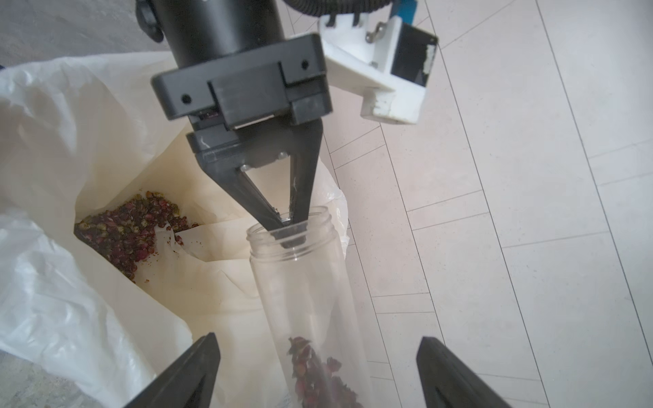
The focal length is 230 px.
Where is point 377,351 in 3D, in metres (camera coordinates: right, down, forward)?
(0.147, 0.303, 0.552)

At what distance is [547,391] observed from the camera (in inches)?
15.12

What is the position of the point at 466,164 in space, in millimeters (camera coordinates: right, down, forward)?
(256, -83, 390)

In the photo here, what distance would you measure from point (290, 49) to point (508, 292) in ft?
1.58

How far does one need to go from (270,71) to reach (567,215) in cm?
45.4

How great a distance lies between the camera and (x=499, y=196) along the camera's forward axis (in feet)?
1.22

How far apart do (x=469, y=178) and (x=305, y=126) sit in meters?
0.38

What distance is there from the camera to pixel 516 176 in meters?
0.36

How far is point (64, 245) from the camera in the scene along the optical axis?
4.32 inches

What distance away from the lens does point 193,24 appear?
92 millimetres

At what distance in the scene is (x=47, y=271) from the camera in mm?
97

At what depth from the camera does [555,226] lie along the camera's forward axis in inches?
13.34

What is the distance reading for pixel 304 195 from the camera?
13.5 centimetres

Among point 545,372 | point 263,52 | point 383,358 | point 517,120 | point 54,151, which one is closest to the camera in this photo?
point 263,52

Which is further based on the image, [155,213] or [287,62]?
[155,213]

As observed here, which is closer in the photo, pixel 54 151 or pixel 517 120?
pixel 54 151

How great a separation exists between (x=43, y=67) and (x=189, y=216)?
1.051 ft

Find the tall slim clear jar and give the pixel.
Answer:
[300,283]
